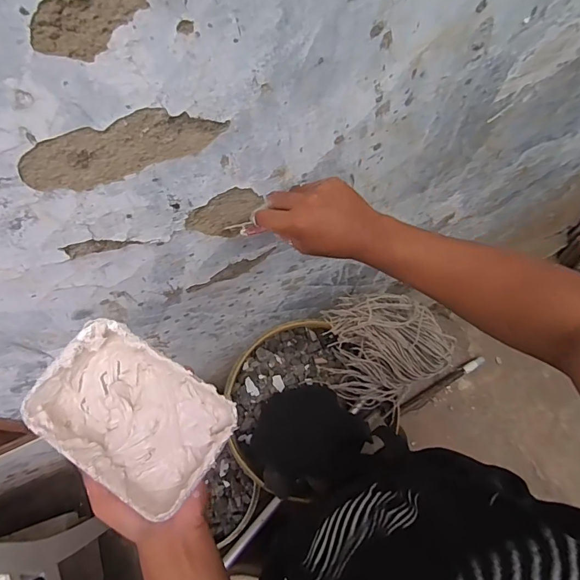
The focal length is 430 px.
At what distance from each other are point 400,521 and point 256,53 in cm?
41.1

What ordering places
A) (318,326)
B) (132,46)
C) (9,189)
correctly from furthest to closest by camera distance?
1. (318,326)
2. (9,189)
3. (132,46)

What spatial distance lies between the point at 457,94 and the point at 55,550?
1.23 meters

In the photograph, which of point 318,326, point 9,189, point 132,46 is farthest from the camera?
point 318,326

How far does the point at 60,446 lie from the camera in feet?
1.20

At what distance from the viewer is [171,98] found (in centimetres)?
35.1

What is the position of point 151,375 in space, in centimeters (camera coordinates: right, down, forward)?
(-13.6, 8.3, 41.5)

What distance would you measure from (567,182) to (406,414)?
0.86 m

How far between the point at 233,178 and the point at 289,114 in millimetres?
92

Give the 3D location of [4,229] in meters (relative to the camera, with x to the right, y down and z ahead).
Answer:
(-0.265, -0.056, 0.392)

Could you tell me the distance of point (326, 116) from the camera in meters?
0.46

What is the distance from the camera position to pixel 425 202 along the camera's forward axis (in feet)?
2.52

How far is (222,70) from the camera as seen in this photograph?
349mm

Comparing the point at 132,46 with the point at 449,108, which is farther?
the point at 449,108

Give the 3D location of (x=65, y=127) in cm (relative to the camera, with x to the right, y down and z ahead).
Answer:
(-17.6, -12.7, 33.1)

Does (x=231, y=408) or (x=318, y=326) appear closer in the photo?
(x=231, y=408)

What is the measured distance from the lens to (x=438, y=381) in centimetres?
152.0

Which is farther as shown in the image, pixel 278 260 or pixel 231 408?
pixel 278 260

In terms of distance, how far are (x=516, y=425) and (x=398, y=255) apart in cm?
129.5

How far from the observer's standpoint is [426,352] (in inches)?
28.12

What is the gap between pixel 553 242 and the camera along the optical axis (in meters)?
1.60

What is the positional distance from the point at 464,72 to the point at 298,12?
25.7 cm

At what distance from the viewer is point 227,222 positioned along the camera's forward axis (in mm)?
543
